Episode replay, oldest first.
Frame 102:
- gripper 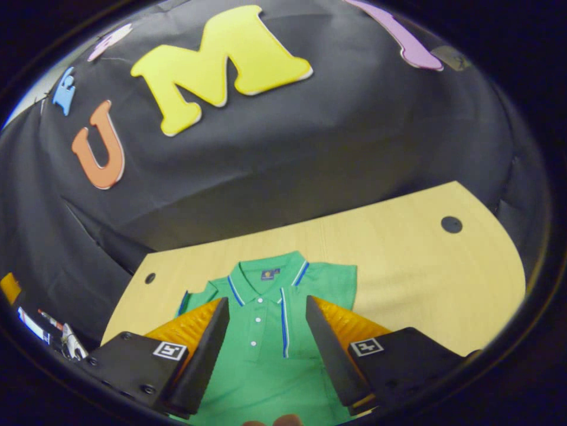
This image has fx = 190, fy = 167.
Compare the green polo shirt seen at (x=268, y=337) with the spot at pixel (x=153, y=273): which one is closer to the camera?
The nearer to the camera, of the green polo shirt seen at (x=268, y=337) and the spot at pixel (x=153, y=273), is the green polo shirt seen at (x=268, y=337).

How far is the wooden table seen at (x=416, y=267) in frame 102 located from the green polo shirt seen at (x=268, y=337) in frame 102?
The distance from the wooden table seen at (x=416, y=267) in frame 102 to the green polo shirt seen at (x=268, y=337) in frame 102 is 28.9 centimeters.

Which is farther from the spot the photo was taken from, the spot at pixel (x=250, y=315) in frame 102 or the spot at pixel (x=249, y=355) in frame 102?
When the spot at pixel (x=250, y=315) in frame 102 and the spot at pixel (x=249, y=355) in frame 102 are compared by camera distance, the farther is the spot at pixel (x=250, y=315) in frame 102.

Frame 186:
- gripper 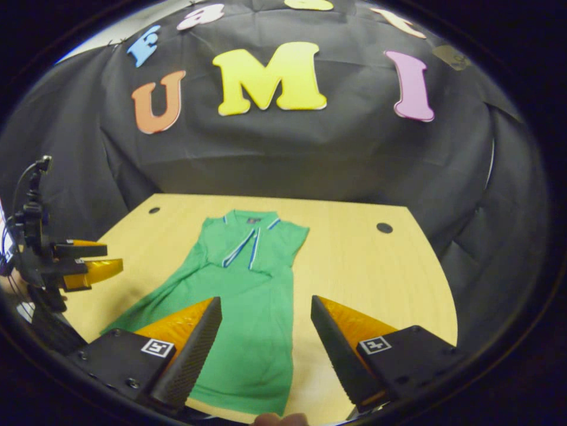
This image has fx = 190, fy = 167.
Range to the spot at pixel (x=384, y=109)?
The distance from the camera to the spot at pixel (x=384, y=109) comes out to 44.6 centimeters.

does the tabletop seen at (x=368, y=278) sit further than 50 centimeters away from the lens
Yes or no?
no

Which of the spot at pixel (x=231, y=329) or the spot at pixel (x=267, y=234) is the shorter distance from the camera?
When the spot at pixel (x=231, y=329) and the spot at pixel (x=267, y=234) are compared by distance to the camera, the closer is the spot at pixel (x=231, y=329).

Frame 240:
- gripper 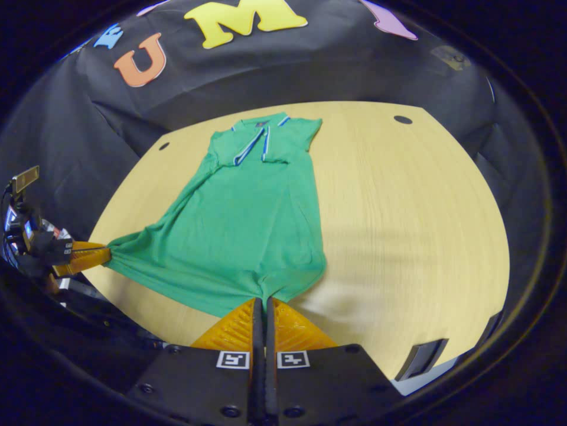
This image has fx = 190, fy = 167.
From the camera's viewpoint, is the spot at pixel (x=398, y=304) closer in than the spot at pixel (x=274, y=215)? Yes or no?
yes

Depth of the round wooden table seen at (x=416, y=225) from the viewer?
The camera is separated from the round wooden table seen at (x=416, y=225) by 22.8 centimeters.

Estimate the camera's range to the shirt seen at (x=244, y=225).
The distance between the lens and the shirt seen at (x=244, y=225) is 29.1 centimeters.

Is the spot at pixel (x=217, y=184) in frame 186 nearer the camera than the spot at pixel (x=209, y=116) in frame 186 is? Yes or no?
no

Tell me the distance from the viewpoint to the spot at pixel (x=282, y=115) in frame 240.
The depth of the spot at pixel (x=282, y=115) in frame 240 is 49.4 centimeters.

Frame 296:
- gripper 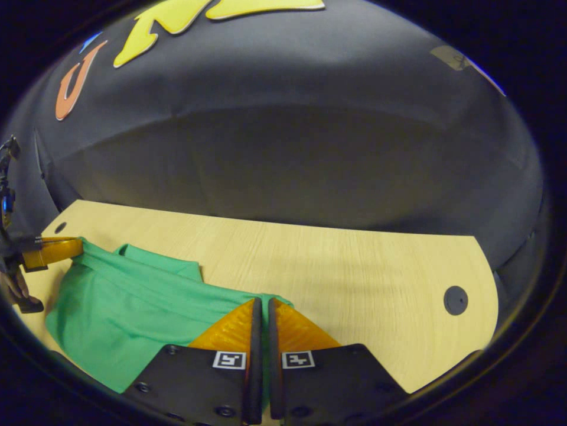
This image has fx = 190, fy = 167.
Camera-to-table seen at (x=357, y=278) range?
The table seen at (x=357, y=278) appears at a camera distance of 19.8 centimeters.

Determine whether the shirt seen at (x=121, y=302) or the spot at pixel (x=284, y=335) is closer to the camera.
Depth-wise, of the shirt seen at (x=121, y=302) and the spot at pixel (x=284, y=335), the nearer is the spot at pixel (x=284, y=335).

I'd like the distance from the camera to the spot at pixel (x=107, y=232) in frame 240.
The distance from the camera to the spot at pixel (x=107, y=232) in frame 240 comes out to 38.4 centimeters.

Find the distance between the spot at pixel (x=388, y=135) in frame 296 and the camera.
From where the picture was taken, the spot at pixel (x=388, y=135) in frame 296 is about 17.6 centimeters away.

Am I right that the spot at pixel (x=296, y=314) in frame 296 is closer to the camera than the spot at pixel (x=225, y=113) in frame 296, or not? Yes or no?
yes

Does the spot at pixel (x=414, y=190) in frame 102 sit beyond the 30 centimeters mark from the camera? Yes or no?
yes

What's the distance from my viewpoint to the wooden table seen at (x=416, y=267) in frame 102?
The wooden table seen at (x=416, y=267) in frame 102 is at a depth of 26.7 centimeters.

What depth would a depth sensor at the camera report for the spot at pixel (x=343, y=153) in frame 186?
The range from the camera to the spot at pixel (x=343, y=153) in frame 186 is 56.4 centimeters.

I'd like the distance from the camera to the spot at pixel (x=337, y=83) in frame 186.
Relative to the camera, the spot at pixel (x=337, y=83) in frame 186 sits at a depth of 42.9 centimeters.

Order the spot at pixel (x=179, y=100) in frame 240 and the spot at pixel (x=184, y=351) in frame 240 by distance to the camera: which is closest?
For the spot at pixel (x=179, y=100) in frame 240 versus the spot at pixel (x=184, y=351) in frame 240, closer to the camera is the spot at pixel (x=184, y=351) in frame 240.

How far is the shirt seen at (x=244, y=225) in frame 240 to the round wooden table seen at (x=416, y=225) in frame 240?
The shirt seen at (x=244, y=225) in frame 240 and the round wooden table seen at (x=416, y=225) in frame 240 sit about 26.4 centimeters from each other.

